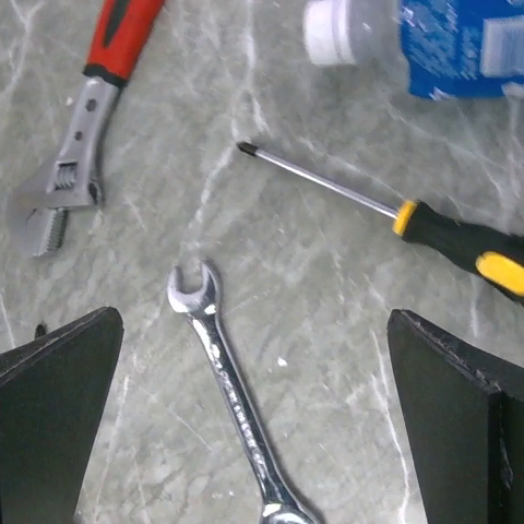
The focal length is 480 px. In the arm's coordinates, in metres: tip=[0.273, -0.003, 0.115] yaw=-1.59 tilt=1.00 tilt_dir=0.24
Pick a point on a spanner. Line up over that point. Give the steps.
Spanner: at (275, 491)
Where the gripper would land: (336, 310)
Offset right in the picture: about -0.032 m
Offset up in the picture: about -0.096 m
Picture right, in the arm's axes = (cos(yaw), sin(yaw)) = (cos(-1.59), sin(-1.59)) = (-0.019, -1.000)
Picture up, in the arm's axes = (-sin(yaw), cos(yaw)) = (1.000, -0.019)
Move = offset right * picture right + offset up * picture up = -0.032 * (-0.019, -1.000) + (-0.096) * (1.000, -0.019) = (-0.095, 0.034) m
Goal = tip + move = (0.273, -0.003) + (-0.095, 0.034) = (0.178, 0.031) m
Distance to move = sqrt((-0.095)^2 + 0.034^2) = 0.101 m
Lined up already (within 0.02 m)? 0.101 >= 0.02, so no
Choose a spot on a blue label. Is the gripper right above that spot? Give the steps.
Blue label: at (487, 48)
Where the gripper would land: (336, 310)
Offset right in the picture: about 0.073 m
Offset up in the picture: about 0.102 m
Picture right, in the arm's axes = (cos(yaw), sin(yaw)) = (cos(-1.59), sin(-1.59)) = (-0.019, -1.000)
Picture up, in the arm's axes = (-sin(yaw), cos(yaw)) = (1.000, -0.019)
Move = offset right * picture right + offset up * picture up = 0.073 * (-0.019, -1.000) + 0.102 * (1.000, -0.019) = (0.101, -0.075) m
Goal = tip + move = (0.273, -0.003) + (0.101, -0.075) = (0.374, -0.078) m
Distance to move = sqrt(0.101^2 + (-0.075)^2) = 0.126 m
Lined up (within 0.02 m)? 0.126 >= 0.02, so no
